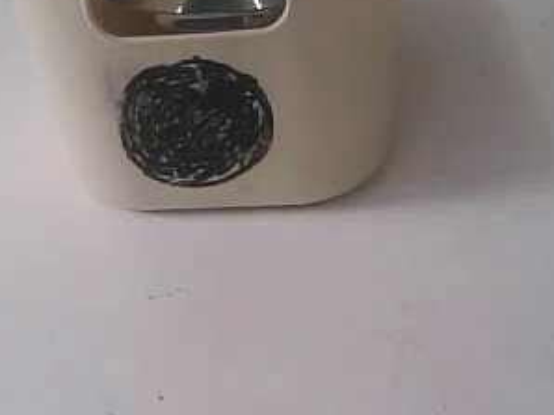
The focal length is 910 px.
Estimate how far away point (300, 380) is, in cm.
33.9
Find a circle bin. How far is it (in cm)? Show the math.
Position in the image: (196, 49)
Edge pixels: (38, 47), (395, 47)
Size in pixels = 395 - 38 = 357 px
Physical size: about 15.1 cm
Distance from the camera = focal length * physical size / size in pixels = 910 * 15.1 / 357 = 38.5 cm
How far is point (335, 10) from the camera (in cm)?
35.5
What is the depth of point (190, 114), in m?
0.388
